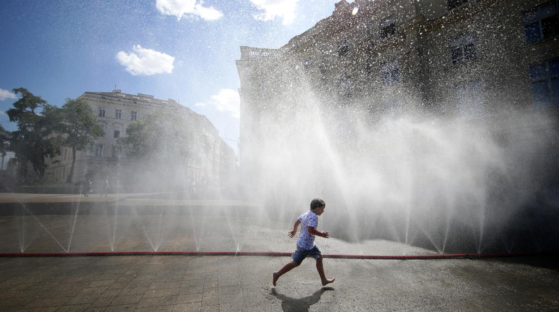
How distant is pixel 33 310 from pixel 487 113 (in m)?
17.8

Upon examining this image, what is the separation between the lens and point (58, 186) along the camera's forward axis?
2584cm

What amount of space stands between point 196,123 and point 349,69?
23670 mm

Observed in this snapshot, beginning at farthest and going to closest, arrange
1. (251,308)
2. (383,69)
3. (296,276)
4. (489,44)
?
(383,69) → (489,44) → (296,276) → (251,308)

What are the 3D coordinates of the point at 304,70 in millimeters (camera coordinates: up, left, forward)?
(8548, -2535, 21750)

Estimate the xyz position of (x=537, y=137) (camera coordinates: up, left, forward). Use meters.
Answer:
(0.89, -12.72, 10.71)

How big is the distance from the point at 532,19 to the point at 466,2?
3.46 m

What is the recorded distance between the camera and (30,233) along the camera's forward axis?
6961 mm

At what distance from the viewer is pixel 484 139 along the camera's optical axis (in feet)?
38.1

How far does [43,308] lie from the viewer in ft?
9.40

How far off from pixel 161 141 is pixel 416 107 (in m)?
29.7

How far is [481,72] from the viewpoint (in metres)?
12.6

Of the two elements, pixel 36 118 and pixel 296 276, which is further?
pixel 36 118

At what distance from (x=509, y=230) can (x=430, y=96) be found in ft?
30.5

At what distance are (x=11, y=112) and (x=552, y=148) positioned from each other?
156 ft

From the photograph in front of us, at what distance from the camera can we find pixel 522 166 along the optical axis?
10.8m

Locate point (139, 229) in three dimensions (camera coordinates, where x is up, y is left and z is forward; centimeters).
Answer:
(-258, 485, 755)

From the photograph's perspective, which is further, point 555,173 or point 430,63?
point 430,63

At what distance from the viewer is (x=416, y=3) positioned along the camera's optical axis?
1530 cm

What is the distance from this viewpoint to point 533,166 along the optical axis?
34.9 ft

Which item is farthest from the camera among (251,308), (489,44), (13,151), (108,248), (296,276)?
(13,151)

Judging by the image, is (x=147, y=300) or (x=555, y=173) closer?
(x=147, y=300)

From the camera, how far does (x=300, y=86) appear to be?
2034cm
